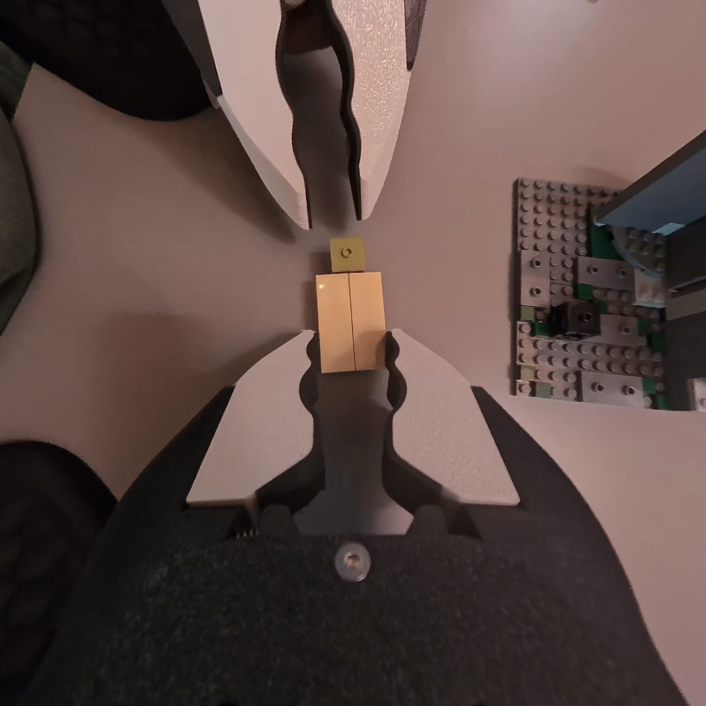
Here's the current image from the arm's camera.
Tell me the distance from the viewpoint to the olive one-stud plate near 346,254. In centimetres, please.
Close to 14.2 centimetres.
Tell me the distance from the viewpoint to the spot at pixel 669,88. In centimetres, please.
Close to 19.3 centimetres.
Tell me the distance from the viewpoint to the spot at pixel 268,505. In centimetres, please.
Close to 6.0 centimetres.
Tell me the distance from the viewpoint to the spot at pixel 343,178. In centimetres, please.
Close to 17.4 centimetres.
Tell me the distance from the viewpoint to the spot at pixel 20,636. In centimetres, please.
Close to 11.4 centimetres.
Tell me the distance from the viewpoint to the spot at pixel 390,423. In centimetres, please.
Close to 8.1 centimetres.
